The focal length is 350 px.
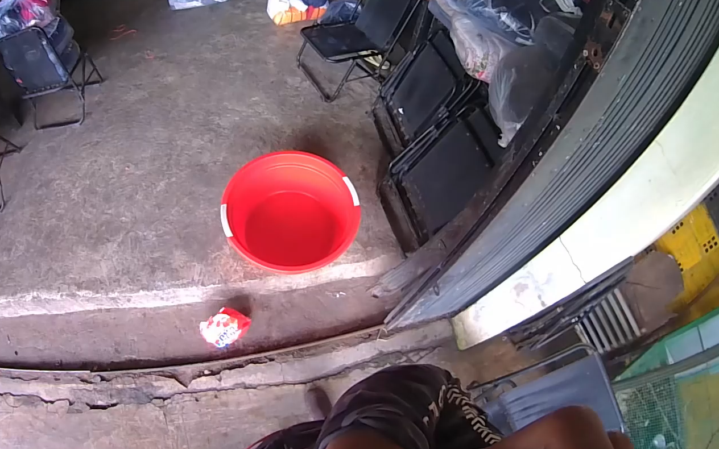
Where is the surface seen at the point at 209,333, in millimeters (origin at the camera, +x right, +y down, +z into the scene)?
(-563, 427, 1209)

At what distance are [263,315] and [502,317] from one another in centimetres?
93.2

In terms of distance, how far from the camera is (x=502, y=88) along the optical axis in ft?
3.097

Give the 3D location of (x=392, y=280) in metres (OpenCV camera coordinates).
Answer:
(0.117, 0.197, 1.222)

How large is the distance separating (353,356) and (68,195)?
1545 mm

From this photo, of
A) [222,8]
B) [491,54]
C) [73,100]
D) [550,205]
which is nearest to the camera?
[550,205]

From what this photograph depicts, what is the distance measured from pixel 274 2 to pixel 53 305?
7.532 ft

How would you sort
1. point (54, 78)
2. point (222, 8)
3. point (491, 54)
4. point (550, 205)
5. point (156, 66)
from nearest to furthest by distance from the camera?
point (550, 205) < point (491, 54) < point (54, 78) < point (156, 66) < point (222, 8)

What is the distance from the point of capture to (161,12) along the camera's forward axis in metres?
2.103

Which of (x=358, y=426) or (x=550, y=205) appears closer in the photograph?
(x=358, y=426)

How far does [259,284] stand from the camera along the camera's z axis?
1365 millimetres

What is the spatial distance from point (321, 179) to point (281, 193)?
0.171 metres

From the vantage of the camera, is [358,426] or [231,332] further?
[231,332]

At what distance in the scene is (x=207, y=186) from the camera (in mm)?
1434

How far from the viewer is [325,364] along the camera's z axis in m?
1.326

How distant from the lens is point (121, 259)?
3.971 ft

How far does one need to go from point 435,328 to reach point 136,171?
61.90 inches

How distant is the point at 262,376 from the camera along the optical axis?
126.1 cm

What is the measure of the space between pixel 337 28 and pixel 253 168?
114.5cm

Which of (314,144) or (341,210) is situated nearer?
(341,210)

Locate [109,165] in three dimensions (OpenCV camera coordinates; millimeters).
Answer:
(-1228, -273, 1387)

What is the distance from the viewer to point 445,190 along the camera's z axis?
1.329m

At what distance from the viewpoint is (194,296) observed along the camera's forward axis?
1.292m
